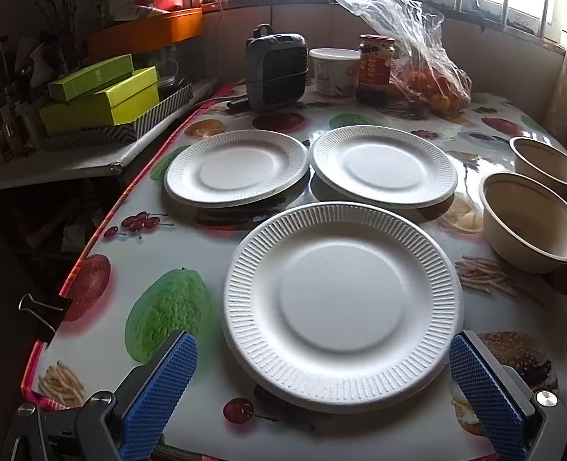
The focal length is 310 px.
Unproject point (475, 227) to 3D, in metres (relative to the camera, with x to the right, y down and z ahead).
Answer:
(0.193, -0.005, 0.269)

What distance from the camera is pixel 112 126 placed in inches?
18.96

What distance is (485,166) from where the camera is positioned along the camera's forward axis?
36.0 centimetres

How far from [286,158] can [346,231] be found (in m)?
0.157

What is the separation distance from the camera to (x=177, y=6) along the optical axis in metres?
0.589

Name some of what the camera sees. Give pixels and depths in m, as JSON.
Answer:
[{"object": "counter", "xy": [202, 235], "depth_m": 0.289}, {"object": "large white plate", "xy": [343, 305], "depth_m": 0.213}]

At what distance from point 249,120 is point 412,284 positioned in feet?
1.260

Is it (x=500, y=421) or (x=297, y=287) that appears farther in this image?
(x=297, y=287)

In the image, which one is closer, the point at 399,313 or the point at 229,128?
the point at 399,313

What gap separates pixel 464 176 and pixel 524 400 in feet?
1.147

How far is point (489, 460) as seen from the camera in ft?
0.380

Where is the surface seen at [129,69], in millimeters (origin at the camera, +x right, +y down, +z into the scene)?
(-304, -308, 483)

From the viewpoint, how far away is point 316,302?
217 millimetres

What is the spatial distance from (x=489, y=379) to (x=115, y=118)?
0.610 meters

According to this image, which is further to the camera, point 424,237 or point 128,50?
point 128,50

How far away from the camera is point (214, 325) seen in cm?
21.6

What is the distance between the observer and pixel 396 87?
0.532 metres

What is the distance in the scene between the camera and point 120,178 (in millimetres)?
486
